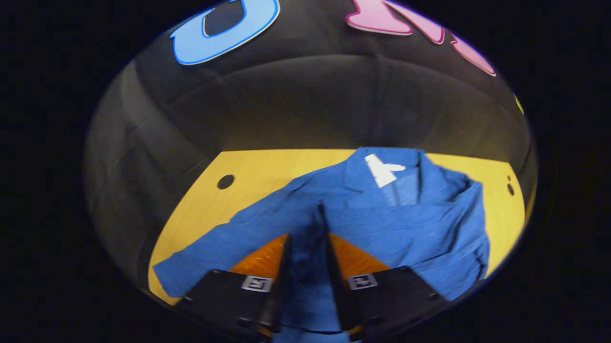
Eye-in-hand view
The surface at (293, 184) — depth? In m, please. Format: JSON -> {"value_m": 0.273}
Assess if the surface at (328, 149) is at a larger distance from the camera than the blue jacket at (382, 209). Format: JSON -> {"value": true}
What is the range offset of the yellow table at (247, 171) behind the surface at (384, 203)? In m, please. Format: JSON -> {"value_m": 0.125}
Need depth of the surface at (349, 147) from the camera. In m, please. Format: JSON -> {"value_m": 0.337}
